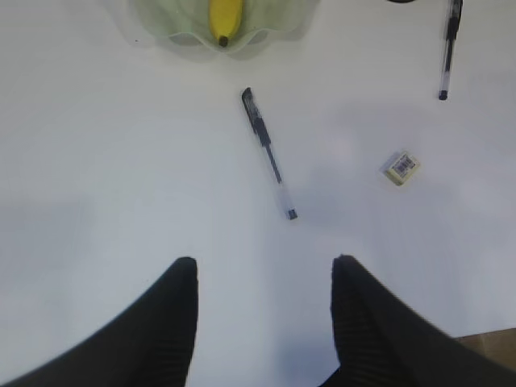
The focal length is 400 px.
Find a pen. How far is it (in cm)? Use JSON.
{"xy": [253, 113], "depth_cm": 42.6}
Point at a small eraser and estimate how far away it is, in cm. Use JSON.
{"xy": [405, 164], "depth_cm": 42.2}
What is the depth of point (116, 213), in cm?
38.9
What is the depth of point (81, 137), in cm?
40.6
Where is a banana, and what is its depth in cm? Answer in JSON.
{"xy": [224, 15], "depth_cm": 41.1}
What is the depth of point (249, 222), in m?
0.399
